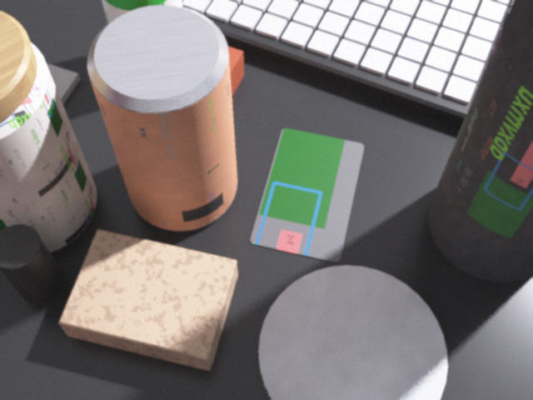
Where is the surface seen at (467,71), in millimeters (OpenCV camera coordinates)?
(131, -84, 452)

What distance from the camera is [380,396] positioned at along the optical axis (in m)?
0.359

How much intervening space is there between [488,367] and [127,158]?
0.220m

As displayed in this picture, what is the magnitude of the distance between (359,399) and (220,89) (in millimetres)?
173

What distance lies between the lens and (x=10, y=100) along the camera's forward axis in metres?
0.300

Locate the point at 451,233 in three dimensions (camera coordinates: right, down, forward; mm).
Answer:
(103, 19, 383)

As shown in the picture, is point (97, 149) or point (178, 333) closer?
point (178, 333)

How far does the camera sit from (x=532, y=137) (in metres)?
0.288

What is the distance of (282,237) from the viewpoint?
40.9 centimetres

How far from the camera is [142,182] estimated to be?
0.366 m

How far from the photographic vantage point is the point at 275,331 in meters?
0.376

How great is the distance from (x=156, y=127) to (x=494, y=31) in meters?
0.267

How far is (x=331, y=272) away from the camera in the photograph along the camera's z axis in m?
0.394

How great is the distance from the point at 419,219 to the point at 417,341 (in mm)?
78

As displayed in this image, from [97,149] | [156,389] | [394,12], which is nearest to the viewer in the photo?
[156,389]

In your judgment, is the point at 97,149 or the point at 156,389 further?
the point at 97,149

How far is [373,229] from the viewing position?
412 mm
